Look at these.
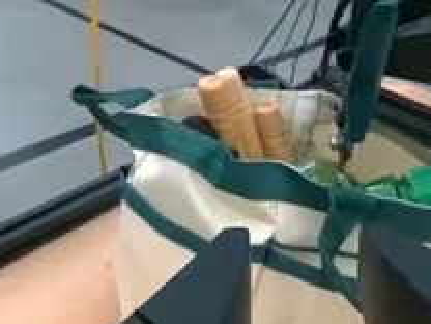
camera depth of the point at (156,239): 347 millimetres
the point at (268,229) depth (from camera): 321 millimetres
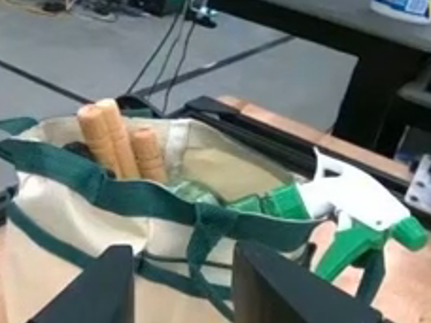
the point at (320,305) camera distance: 81 millimetres
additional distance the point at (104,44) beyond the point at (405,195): 3085 millimetres
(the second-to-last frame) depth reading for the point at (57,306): 430 millimetres
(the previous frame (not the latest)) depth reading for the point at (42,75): 2650 millimetres
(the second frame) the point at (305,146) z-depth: 826 millimetres
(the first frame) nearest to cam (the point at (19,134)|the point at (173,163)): The point at (173,163)
